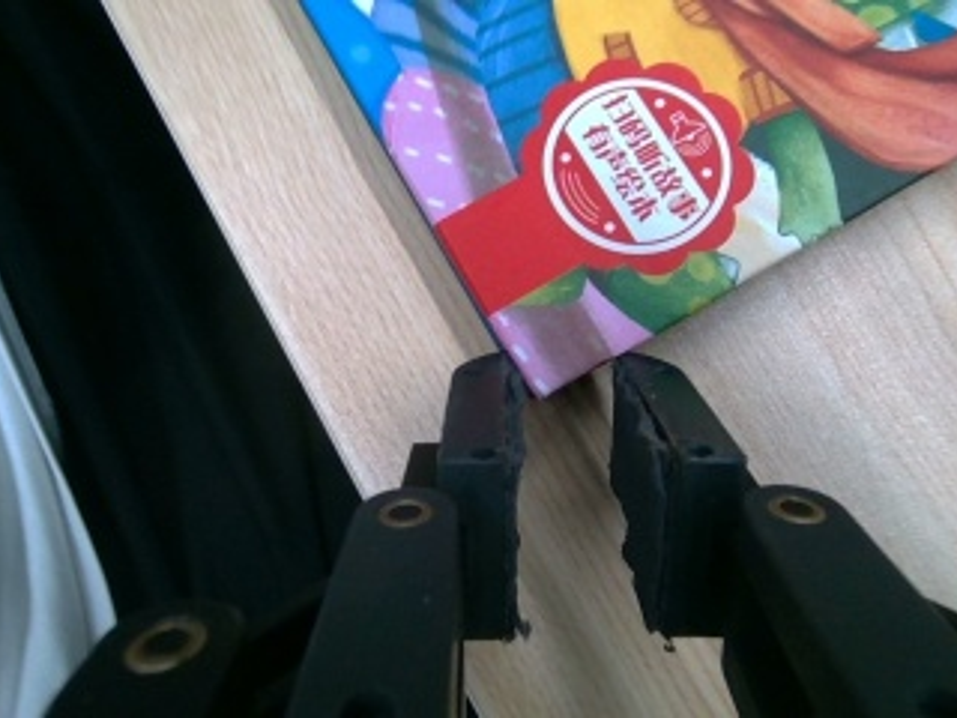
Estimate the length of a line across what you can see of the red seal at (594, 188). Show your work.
Physical size ≈ 5.1 cm
Edges: (456, 258), (736, 117)
Apparent size = sqrt((736 - 456)^2 + (258 - 117)^2) = 313 px
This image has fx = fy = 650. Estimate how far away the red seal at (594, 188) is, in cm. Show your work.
Depth = focal length * physical size / apparent size = 650 * 5.1 / 313 = 10.6 cm
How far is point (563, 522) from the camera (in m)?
0.111
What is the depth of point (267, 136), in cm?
12.1
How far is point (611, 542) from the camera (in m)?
0.111
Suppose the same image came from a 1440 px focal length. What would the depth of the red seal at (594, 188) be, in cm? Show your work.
Depth = focal length * physical size / apparent size = 1440 * 5.1 / 313 = 23.5 cm
